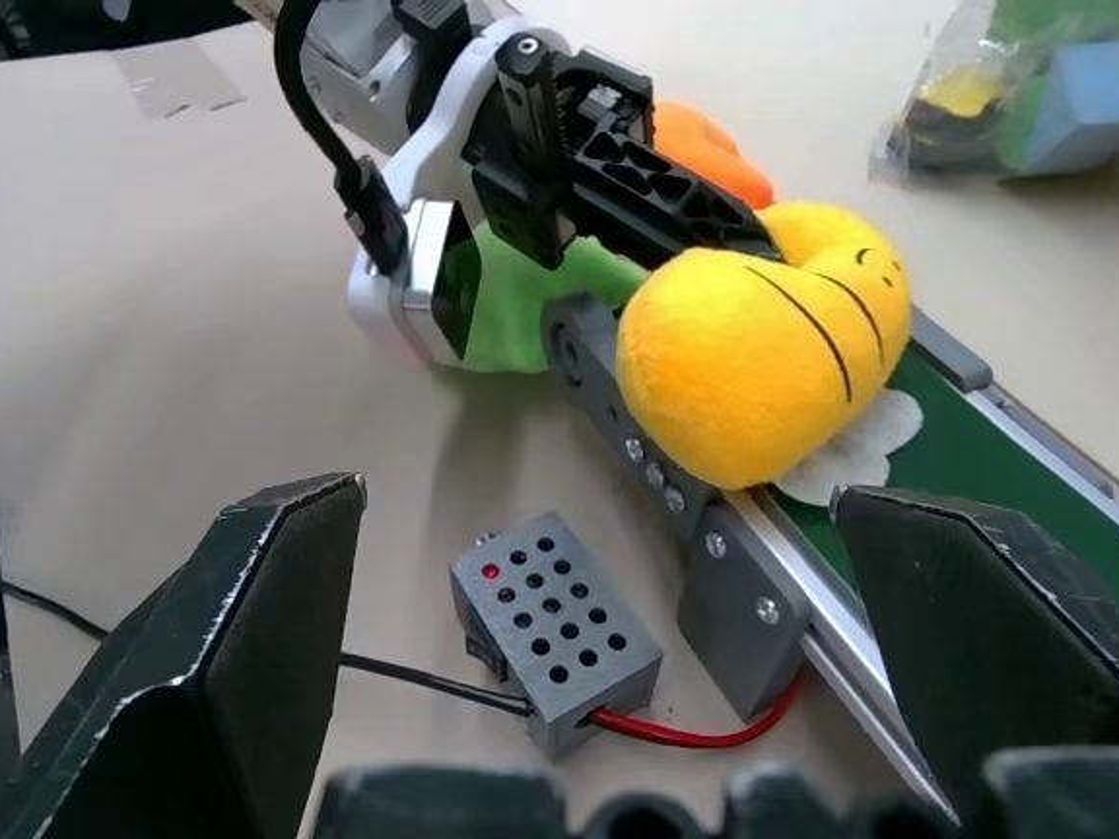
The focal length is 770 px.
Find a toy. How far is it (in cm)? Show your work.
Location: (760, 348)
Edges: (701, 248), (839, 431)
Apparent size = √((839 − 701)² + (431 − 248)²) = 229 px
Real size ≈ 6.0 cm
Distance = focal length × real size / apparent size = 770 × 6.0 / 229 = 20.2 cm
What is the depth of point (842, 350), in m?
0.192
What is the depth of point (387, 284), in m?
0.224
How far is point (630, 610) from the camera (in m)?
0.227
